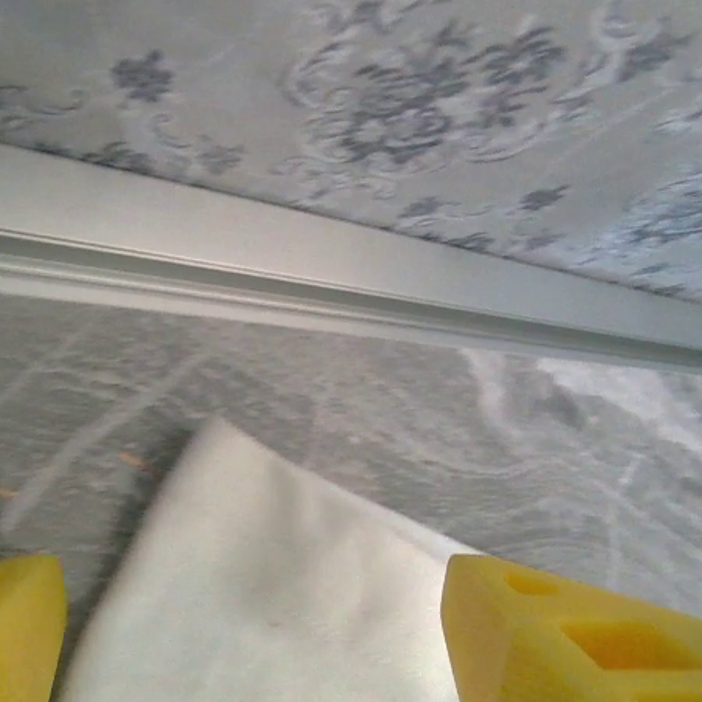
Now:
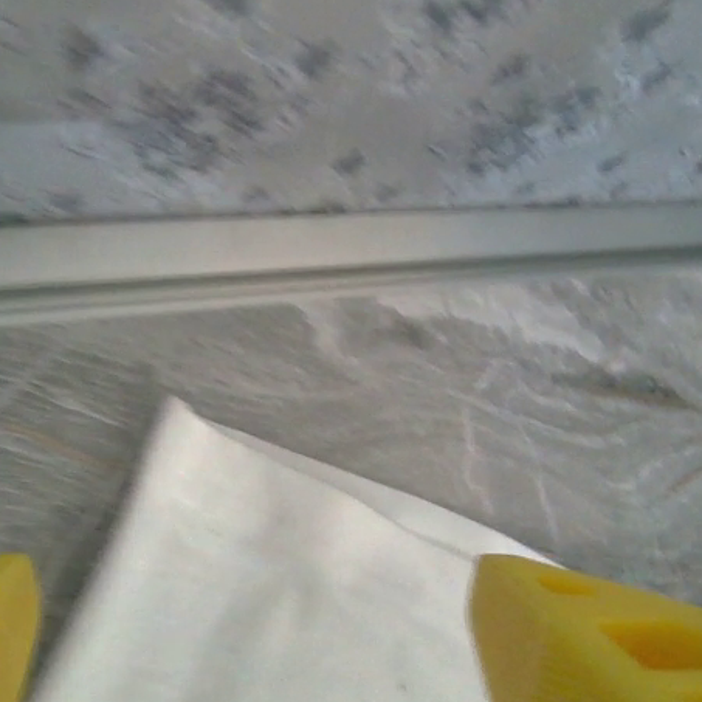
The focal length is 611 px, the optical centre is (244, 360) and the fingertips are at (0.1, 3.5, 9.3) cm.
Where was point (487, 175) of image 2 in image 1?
[638, 246]
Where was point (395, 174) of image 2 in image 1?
[568, 224]
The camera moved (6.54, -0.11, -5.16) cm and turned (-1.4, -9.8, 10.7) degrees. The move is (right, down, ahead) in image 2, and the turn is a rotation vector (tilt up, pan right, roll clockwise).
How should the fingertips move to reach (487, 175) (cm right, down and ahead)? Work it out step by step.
Same point in image 1: (638, 246)
Lens distortion: small
Without the rotation = (638, 246) rotated by (1.4, 9.8, -10.7) degrees = (773, 121)
Shift in x = 773 - 487 = 286 px
Pixels from centre = 773 - 244 = 529 px
Depth = (focal length * move right - pixels from centre * move ahead) / shift = (611 * 6.54 - 529 * (-5.16)) / 286 = (3995.94 - (-2729.64)) / 286 = 6725.58 / 286 = 23.5 cm
Right of the camera = (x - centre x) * depth / focal length = (487 - 244) * 23.5 / 611 = 9.3 cm
Down from the camera = (y - centre y) * depth / focal length = (175 - 360) * 23.5 / 611 = -7.1 cm
From the fingertips = (right, down, depth) - fingertips = (9.3, -7.1, 23.5) - (0.1, 3.5, 9.3) = (9.2, -10.6, 14.2) cm
Between the fingers? no
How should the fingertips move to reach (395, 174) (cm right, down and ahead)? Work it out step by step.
Same point in image 1: (568, 224)
Lens distortion: small
Without the rotation = (568, 224) rotated by (1.4, 9.8, -10.7) degrees = (681, 117)
Shift in x = 681 - 395 = 286 px
Pixels from centre = 681 - 244 = 437 px
Depth = (focal length * move right - pixels from centre * move ahead) / shift = (611 * 6.54 - 437 * (-5.16)) / 286 = (3995.94 - (-2254.92)) / 286 = 6250.86 / 286 = 21.9 cm
Right of the camera = (x - centre x) * depth / focal length = (395 - 244) * 21.9 / 611 = 5.4 cm
Down from the camera = (y - centre y) * depth / focal length = (174 - 360) * 21.9 / 611 = -6.7 cm
From the fingertips = (right, down, depth) - fingertips = (5.4, -6.7, 21.9) - (0.1, 3.5, 9.3) = (5.3, -10.2, 12.6) cm
Between the fingers? no
